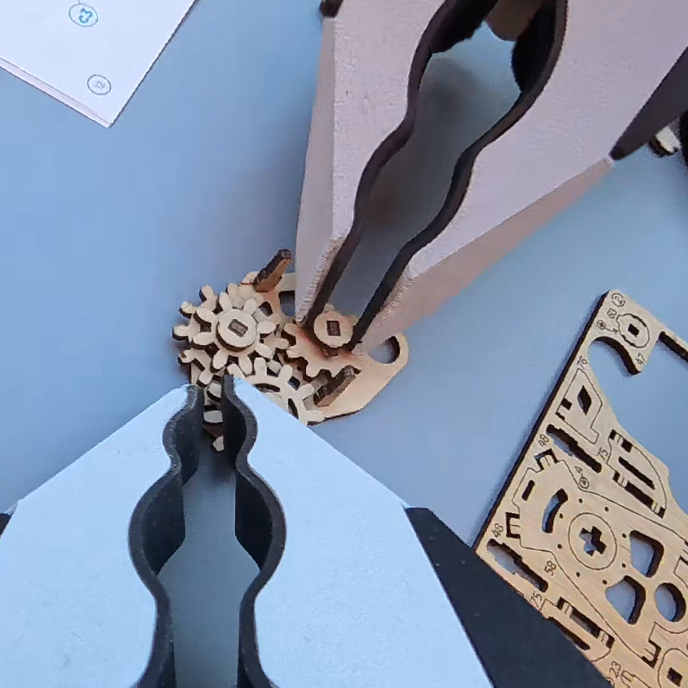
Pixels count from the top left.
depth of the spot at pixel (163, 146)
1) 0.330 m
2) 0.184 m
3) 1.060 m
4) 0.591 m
2
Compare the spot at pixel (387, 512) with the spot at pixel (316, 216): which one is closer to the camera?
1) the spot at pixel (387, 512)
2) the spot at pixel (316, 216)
1
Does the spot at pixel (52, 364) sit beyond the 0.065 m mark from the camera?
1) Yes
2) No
1
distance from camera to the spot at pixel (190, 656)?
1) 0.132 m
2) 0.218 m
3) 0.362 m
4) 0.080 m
1
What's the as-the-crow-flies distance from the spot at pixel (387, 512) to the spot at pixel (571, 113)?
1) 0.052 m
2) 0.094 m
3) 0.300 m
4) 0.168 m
2
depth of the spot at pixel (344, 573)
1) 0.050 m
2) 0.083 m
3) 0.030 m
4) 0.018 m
2
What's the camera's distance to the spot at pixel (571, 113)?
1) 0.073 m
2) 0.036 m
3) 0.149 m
3
